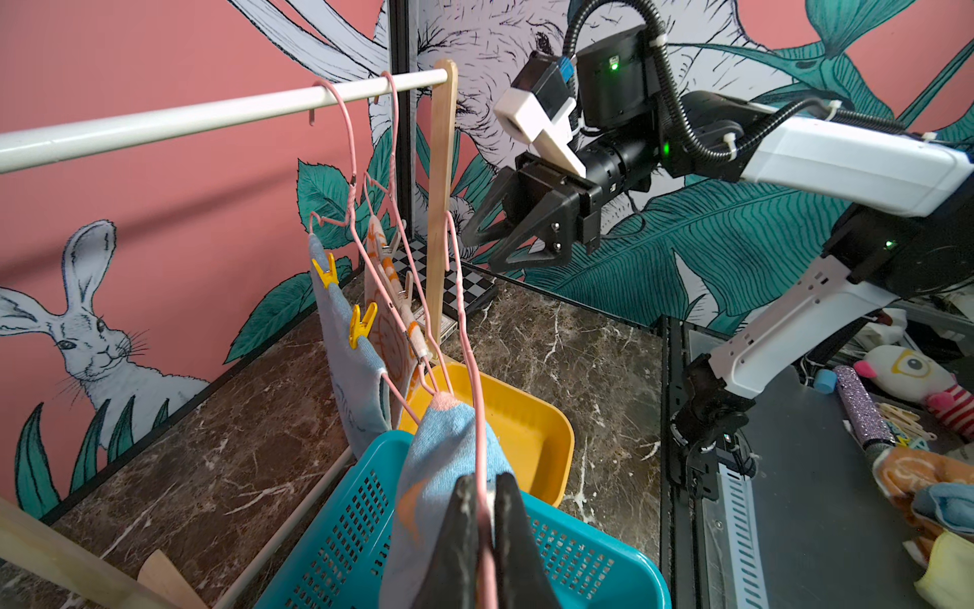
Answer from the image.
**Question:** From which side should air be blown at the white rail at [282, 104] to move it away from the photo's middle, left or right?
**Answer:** Right.

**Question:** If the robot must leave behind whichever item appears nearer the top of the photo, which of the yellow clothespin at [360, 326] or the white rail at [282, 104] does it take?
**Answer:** The yellow clothespin.

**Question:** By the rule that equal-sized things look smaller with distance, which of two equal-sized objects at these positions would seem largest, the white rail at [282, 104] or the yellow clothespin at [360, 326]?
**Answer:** The white rail.

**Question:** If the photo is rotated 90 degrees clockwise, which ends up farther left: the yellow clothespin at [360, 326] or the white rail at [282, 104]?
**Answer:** The yellow clothespin.

